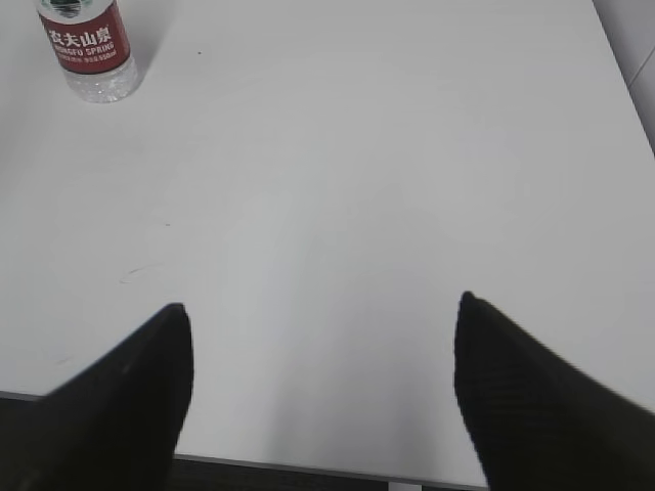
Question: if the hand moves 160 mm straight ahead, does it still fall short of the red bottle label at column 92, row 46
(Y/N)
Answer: Y.

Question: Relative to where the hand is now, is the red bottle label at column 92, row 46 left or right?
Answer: I'm going with left.

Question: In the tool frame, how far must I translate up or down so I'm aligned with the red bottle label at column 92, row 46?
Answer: The gripper should go 37 mm up.

